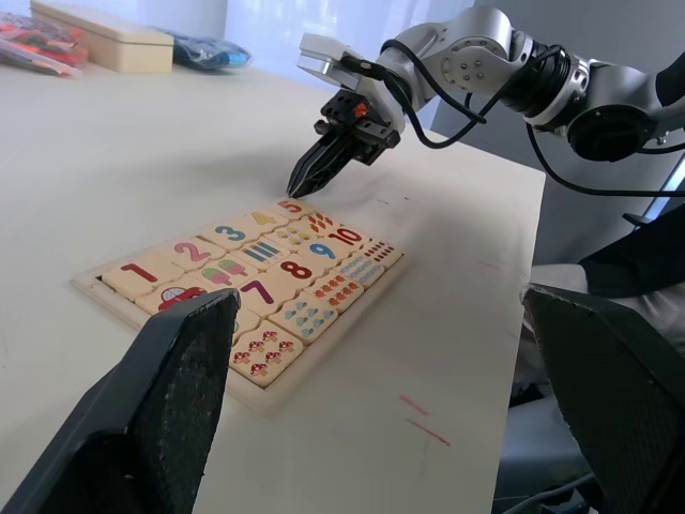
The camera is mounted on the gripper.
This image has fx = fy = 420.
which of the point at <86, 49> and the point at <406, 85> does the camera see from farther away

the point at <86, 49>

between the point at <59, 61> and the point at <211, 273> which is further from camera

the point at <59, 61>

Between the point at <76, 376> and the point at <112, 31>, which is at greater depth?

the point at <112, 31>

